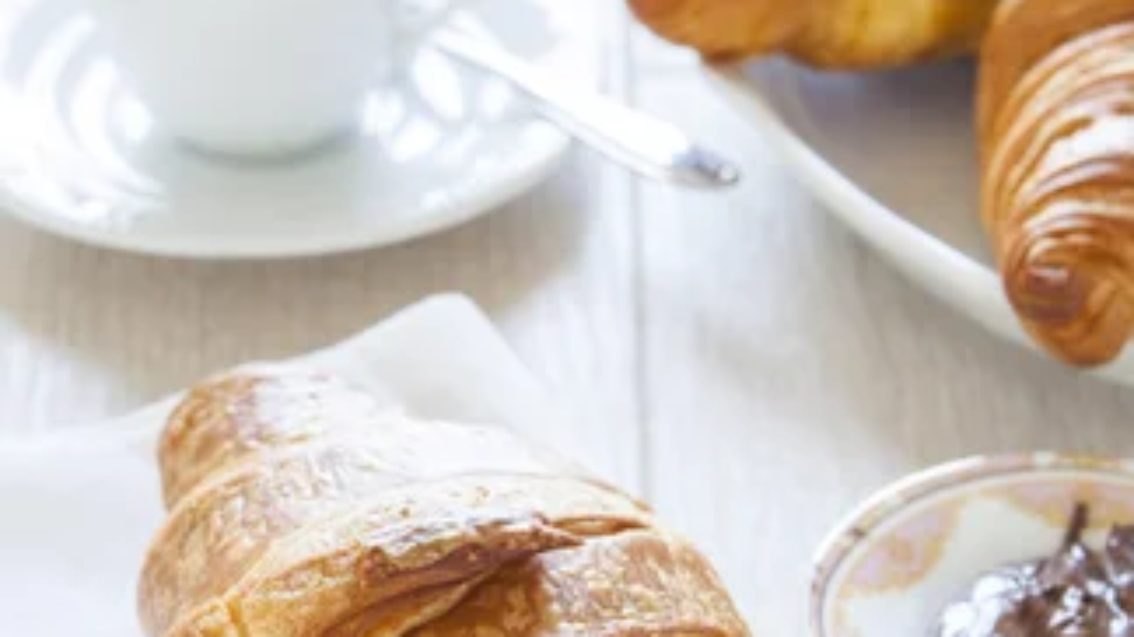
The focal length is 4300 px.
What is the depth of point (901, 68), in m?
0.922
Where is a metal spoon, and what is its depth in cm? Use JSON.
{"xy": [593, 117], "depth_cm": 87.5}
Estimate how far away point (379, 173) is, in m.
0.882
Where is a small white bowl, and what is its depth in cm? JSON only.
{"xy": [1013, 526], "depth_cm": 75.9}
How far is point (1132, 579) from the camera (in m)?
0.738
